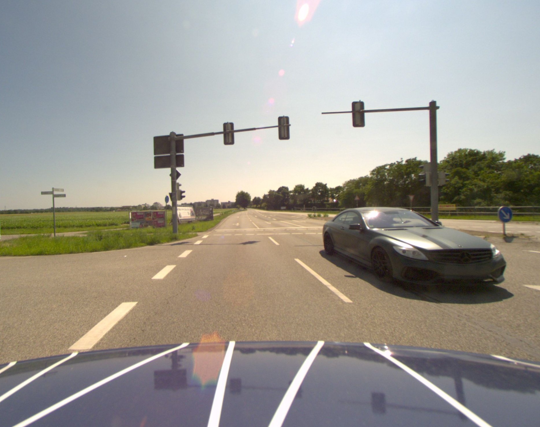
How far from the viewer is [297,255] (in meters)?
9.04

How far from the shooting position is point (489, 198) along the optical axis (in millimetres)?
56890

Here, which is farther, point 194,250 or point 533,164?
point 533,164

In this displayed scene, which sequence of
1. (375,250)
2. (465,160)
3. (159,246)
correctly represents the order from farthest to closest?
(465,160), (159,246), (375,250)

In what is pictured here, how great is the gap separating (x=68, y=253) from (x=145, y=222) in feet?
45.6

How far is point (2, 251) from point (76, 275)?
21.7 ft

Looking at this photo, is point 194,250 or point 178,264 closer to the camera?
point 178,264

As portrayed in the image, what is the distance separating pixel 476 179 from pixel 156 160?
6773 cm

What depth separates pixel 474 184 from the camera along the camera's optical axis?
207 ft

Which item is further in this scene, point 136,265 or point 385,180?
point 385,180

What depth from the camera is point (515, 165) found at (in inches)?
2290

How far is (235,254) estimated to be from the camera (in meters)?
9.35

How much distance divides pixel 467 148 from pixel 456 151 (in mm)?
4469

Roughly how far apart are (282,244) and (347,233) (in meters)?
4.92

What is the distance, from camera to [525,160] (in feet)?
215

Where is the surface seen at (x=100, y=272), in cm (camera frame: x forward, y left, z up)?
(681, 485, -169)

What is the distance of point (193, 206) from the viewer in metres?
31.5

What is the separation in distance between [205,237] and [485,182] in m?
66.4

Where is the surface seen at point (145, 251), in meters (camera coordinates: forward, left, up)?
(10.49, 5.39, -1.63)

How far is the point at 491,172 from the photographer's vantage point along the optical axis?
6531 centimetres

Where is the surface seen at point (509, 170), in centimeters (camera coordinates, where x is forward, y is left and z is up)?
(5979, -4629, 864)

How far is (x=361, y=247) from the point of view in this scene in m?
6.42

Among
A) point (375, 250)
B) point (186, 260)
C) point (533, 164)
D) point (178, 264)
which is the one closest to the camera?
point (375, 250)
